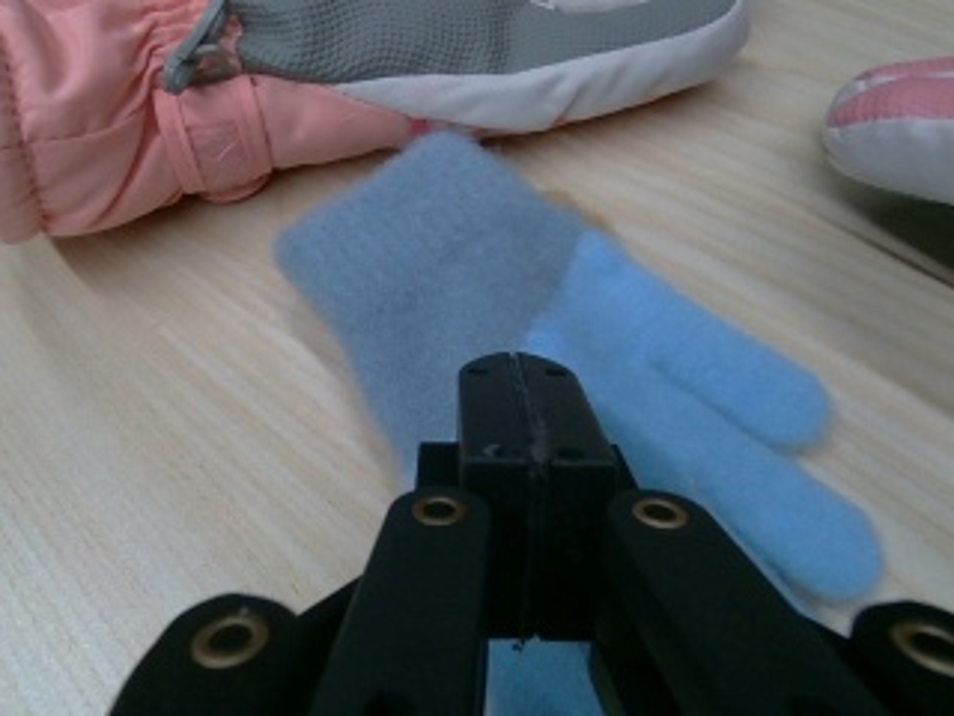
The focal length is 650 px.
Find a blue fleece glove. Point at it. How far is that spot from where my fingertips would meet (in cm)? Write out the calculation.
Where the fingertips would meet: pixel (497, 395), depth ≈ 11.2 cm
Blue fleece glove: pixel (448, 272), depth ≈ 13.9 cm
Ahead = object depth - fingertip depth = 13.9 - 11.2 = 2.7 cm
Right of the fingertips ≈ -0.8 cm
Down from the fingertips ≈ -2.5 cm
Distance = √(ahead² + right² + down²) = √(2.7² + (-0.8)² + (-2.5)²) = 3.8 cm
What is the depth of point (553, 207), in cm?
14.9
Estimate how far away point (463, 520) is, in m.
0.07
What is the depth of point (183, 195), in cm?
17.3
